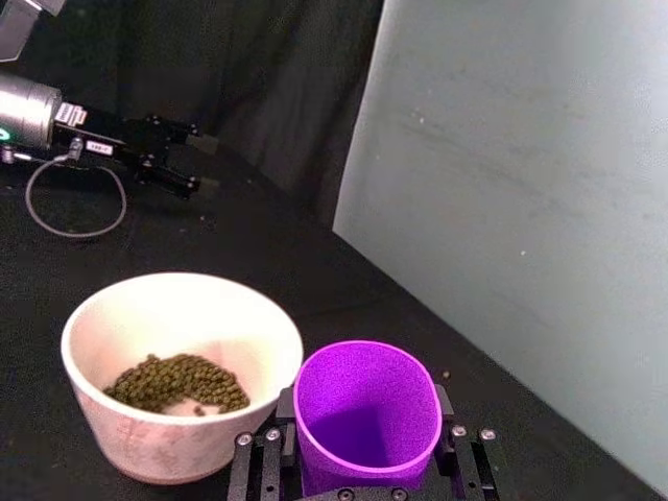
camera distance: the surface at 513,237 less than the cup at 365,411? nope
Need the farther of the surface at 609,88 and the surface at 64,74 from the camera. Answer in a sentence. Seen from the camera, of the surface at 609,88 and the surface at 64,74 the further one is the surface at 64,74.
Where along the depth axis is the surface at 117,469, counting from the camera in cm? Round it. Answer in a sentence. Along the camera's viewing axis, the surface at 117,469 is 23 centimeters out.
